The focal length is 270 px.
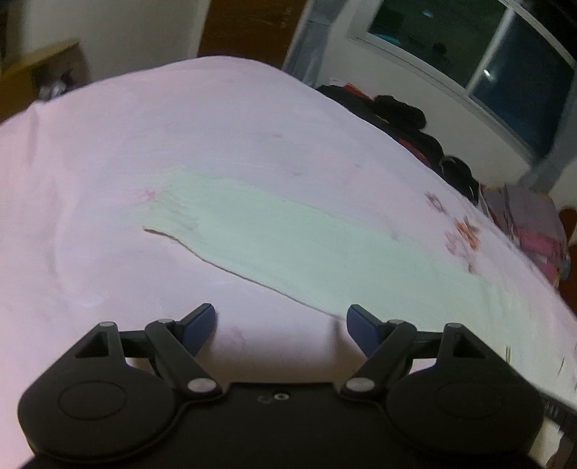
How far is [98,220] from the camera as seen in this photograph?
158 millimetres

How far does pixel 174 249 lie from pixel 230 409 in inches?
5.37

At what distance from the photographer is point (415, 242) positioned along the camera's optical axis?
0.895ft

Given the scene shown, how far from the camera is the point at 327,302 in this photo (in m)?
0.188

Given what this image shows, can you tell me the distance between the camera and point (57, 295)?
11.9 cm

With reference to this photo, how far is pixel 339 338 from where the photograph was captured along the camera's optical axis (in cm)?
17.4

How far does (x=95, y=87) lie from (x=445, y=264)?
49.0 cm

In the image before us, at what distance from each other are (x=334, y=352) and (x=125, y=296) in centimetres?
13.7

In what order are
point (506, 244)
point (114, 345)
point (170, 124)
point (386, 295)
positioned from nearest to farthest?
point (114, 345) < point (386, 295) < point (170, 124) < point (506, 244)

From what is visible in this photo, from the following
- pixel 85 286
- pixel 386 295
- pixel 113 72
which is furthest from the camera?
pixel 113 72

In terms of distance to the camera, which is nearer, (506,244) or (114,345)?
(114,345)

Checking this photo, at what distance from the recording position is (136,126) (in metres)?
0.224

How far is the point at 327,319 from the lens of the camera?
0.591 ft

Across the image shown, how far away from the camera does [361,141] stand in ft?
1.239

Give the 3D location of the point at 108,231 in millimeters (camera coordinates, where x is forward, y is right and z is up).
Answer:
(156, -120, 9)

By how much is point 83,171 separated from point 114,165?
29mm

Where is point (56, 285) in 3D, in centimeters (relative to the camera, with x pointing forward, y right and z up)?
(12.2, -14.1, -2.5)

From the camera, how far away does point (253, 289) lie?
174 mm

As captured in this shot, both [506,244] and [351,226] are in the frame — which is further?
[506,244]

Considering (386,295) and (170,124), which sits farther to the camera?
(170,124)

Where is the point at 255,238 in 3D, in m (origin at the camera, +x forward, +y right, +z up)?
(0.199, -0.020, 0.005)

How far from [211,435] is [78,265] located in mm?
150

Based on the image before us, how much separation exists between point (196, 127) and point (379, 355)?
0.267 metres
